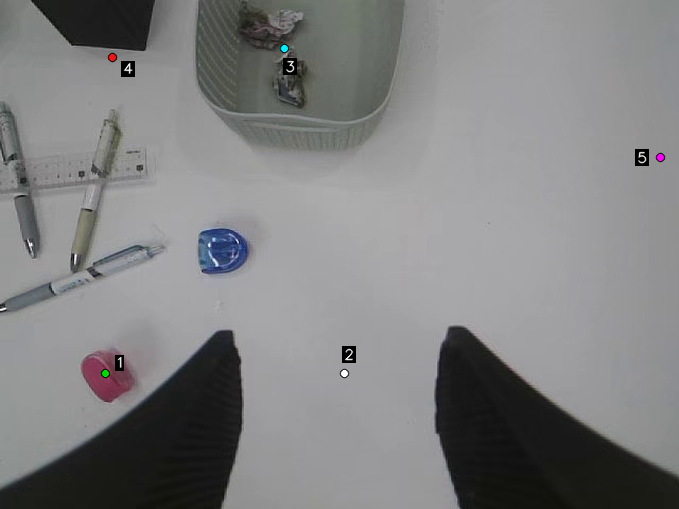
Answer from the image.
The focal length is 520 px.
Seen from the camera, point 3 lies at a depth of 19.3 inches.
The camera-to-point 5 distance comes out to 18.4 inches.
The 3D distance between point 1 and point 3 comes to 12.6 inches.
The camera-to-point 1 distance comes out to 15.7 inches.
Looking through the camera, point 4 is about 19.4 inches away.
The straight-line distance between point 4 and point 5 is 20.0 inches.
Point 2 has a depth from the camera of 17.0 inches.
